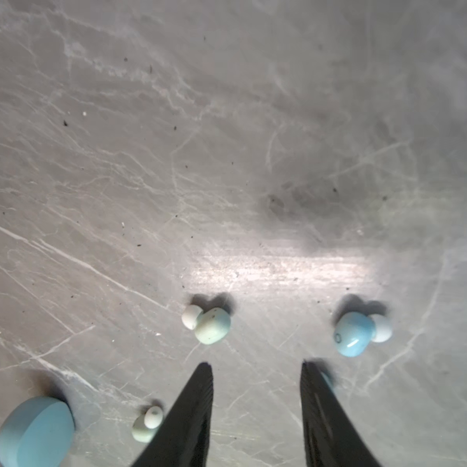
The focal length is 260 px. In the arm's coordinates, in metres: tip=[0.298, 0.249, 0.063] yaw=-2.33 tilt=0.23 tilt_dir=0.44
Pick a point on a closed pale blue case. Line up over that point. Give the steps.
Closed pale blue case: at (34, 430)
Going straight down, the gripper lands at: (272, 292)
Error right in the image ≈ -0.165 m
Error up in the image ≈ -0.114 m
Image right, in the arm's axes = (cos(yaw), sin(yaw)) = (cos(-2.33), sin(-2.33)) = (-0.688, -0.725)
Image up, in the arm's axes = (-sin(yaw), cos(yaw)) = (0.725, -0.688)
Move = error right × image right + error up × image up = -0.165 × (-0.688, -0.725) + (-0.114) × (0.725, -0.688) = (0.031, 0.198) m
Target = tip + move = (0.298, 0.249) + (0.031, 0.198) = (0.329, 0.447) m
Distance to move = √(0.031² + 0.198²) = 0.200 m
Lined up before moving (within 0.02 m)? 0.200 ≥ 0.02, so no
